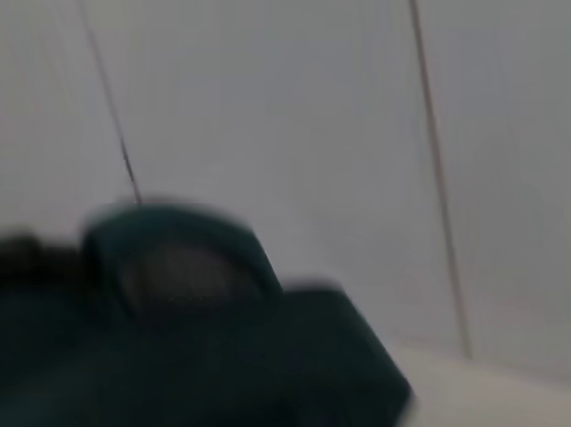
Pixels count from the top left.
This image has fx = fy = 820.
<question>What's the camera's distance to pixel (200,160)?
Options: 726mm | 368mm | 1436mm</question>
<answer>726mm</answer>
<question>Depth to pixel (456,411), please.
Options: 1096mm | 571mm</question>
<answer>571mm</answer>
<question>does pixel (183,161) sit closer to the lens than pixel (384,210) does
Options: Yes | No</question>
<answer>No</answer>
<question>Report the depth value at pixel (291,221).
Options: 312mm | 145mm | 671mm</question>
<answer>671mm</answer>
